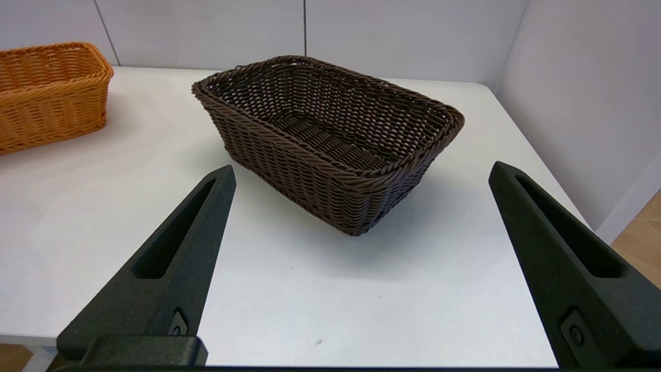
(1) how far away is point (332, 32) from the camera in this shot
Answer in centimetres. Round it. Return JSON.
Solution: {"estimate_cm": 68}
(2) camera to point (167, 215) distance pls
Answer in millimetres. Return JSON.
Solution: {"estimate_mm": 378}
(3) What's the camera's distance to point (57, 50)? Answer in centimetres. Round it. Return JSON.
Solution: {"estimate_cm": 56}
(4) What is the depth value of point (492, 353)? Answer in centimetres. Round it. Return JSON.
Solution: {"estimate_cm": 26}
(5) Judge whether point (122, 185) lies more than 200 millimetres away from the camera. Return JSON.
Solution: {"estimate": true}
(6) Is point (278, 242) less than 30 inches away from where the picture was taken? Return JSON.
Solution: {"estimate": true}
